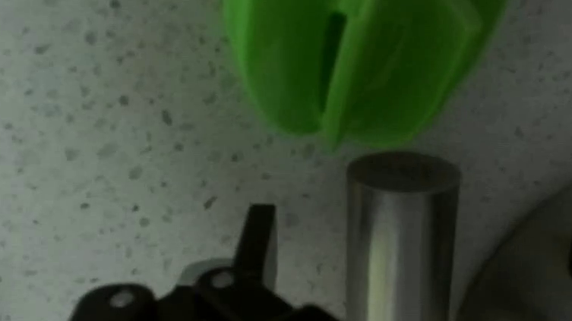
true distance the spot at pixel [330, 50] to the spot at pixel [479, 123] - 3.2 inches
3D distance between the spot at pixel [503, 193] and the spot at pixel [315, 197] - 2.7 inches
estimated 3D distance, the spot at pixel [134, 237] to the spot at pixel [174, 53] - 2.0 inches
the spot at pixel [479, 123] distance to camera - 6.9 inches
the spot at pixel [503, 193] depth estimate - 7.4 inches
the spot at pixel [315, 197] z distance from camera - 6.6 inches
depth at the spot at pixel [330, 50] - 4.5 inches
